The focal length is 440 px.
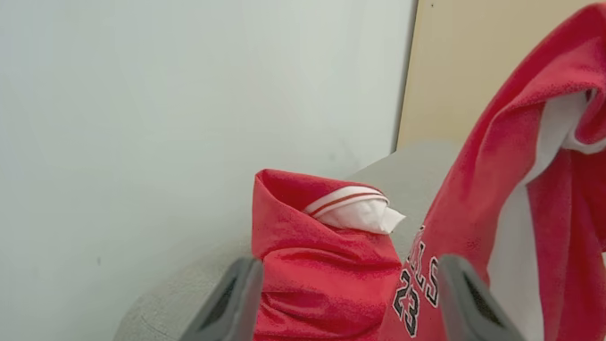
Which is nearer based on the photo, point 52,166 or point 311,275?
point 311,275

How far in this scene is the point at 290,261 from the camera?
0.41 metres

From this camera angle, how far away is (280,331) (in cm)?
37.4

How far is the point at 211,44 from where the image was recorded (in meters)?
0.80

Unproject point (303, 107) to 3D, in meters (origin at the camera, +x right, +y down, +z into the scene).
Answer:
(0.006, -0.152, 1.108)

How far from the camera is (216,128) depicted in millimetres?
849

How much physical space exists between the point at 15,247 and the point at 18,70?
21.6cm

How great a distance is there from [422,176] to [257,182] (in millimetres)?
415

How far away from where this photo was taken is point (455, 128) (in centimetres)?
151.0

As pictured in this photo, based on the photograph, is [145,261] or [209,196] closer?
[145,261]

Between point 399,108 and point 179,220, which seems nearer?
point 179,220

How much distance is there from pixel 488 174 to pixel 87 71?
1.876 feet

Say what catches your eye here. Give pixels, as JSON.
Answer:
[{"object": "red shorts", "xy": [588, 163]}]

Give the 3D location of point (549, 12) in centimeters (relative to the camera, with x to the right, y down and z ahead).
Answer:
(72.8, -46.9, 128.4)

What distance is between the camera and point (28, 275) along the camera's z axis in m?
0.58

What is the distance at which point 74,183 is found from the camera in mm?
621

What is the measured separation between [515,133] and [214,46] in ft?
2.28

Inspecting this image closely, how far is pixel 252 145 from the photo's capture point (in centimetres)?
95.5
